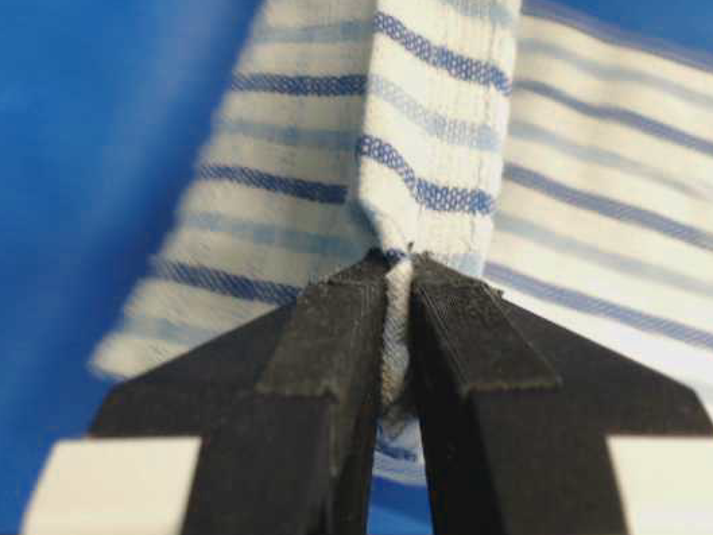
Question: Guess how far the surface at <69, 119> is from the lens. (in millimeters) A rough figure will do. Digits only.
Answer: 229

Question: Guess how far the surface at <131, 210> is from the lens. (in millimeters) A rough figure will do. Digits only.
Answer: 223

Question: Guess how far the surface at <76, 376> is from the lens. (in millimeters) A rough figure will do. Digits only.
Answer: 210

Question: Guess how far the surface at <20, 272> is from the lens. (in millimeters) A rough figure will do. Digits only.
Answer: 217

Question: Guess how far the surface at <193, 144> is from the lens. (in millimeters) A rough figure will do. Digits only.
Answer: 229

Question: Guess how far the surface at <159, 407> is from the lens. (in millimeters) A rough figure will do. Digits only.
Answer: 80

